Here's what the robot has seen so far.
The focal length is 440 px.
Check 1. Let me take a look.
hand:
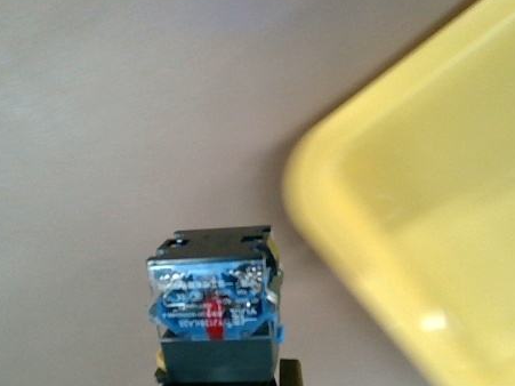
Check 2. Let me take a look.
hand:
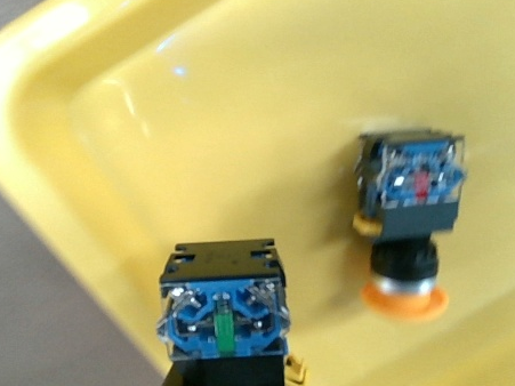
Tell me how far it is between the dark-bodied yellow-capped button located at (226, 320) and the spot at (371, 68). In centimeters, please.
12.5cm.
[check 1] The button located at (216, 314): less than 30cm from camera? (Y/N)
Y.
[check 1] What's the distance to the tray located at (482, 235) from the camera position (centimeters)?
24.7cm.
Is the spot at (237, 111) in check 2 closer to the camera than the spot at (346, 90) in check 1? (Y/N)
Y.
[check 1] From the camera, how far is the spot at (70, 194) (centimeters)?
23.5cm.
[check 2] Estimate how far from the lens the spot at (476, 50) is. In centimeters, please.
19.3cm.
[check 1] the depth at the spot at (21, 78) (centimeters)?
21.3cm.
